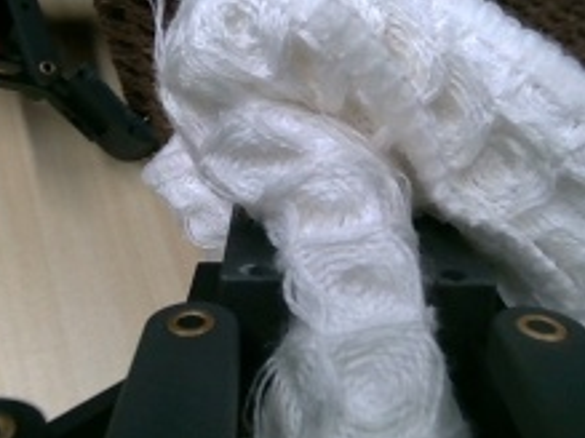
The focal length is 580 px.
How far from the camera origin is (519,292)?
9.2 centimetres

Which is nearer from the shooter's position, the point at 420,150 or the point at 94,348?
the point at 420,150

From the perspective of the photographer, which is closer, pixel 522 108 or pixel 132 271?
pixel 522 108

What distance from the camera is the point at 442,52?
0.082m

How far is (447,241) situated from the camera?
0.087m

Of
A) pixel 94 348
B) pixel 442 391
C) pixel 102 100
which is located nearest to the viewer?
pixel 442 391

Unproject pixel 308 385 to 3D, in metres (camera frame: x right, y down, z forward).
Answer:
(0.002, 0.020, 0.072)

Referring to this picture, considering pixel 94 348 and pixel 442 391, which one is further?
pixel 94 348

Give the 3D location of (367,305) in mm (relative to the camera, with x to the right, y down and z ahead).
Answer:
(9, 11, 73)

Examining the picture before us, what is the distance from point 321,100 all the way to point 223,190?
0.021m

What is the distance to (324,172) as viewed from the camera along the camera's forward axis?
0.268ft

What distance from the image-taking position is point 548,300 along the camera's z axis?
9.0 cm

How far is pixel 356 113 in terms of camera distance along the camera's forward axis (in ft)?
0.279

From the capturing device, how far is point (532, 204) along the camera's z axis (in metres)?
0.087

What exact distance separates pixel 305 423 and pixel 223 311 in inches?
0.66

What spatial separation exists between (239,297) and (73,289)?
14.2 cm

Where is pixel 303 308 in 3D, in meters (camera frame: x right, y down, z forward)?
(0.001, 0.011, 0.075)

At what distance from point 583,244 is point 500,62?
3.0 centimetres

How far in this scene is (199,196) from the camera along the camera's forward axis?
102 mm

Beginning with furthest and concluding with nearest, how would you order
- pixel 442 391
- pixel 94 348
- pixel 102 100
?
1. pixel 102 100
2. pixel 94 348
3. pixel 442 391

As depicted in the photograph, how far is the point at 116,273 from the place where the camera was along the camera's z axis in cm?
20.4

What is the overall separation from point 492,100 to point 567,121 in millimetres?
11
